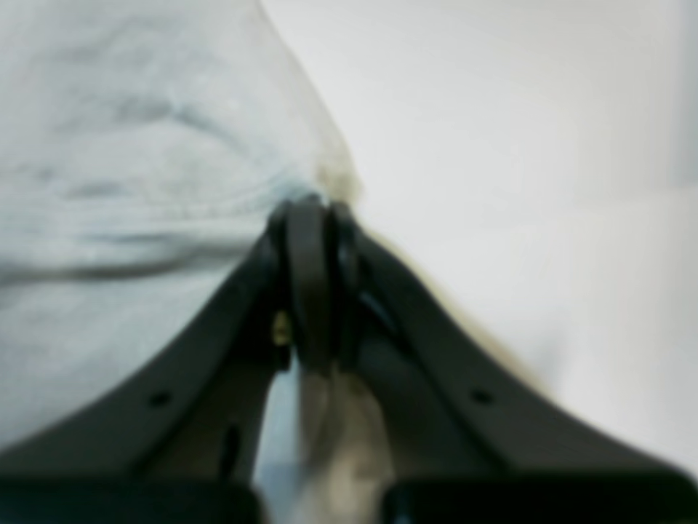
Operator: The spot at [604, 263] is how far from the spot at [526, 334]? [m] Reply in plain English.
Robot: The direct distance between the spot at [526, 334] and the spot at [604, 263] works out to 0.029 meters.
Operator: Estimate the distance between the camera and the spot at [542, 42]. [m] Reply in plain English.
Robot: The depth at the spot at [542, 42] is 0.122 meters.
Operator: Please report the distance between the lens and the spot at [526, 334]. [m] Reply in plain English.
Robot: From the look of it, the spot at [526, 334] is 0.116 meters from the camera.
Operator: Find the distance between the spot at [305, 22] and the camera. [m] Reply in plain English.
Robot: The spot at [305, 22] has a depth from the camera of 0.128 meters.
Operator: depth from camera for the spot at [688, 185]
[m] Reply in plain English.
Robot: In this image, the depth of the spot at [688, 185] is roughly 0.116 meters.
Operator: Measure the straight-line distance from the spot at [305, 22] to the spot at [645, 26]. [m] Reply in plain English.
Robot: A straight line from the spot at [305, 22] to the spot at [645, 26] would be 0.101 meters long.
